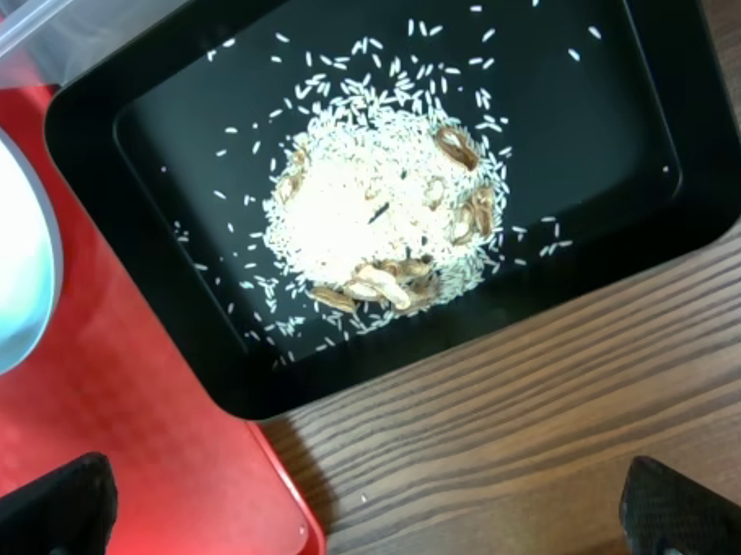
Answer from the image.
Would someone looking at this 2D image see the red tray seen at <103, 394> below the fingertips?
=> no
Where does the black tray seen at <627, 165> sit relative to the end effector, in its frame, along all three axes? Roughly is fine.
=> 12 cm right, 2 cm up and 18 cm forward
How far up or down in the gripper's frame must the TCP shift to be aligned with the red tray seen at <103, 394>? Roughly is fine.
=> 13 cm down
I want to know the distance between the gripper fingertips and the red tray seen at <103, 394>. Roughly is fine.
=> 30 cm
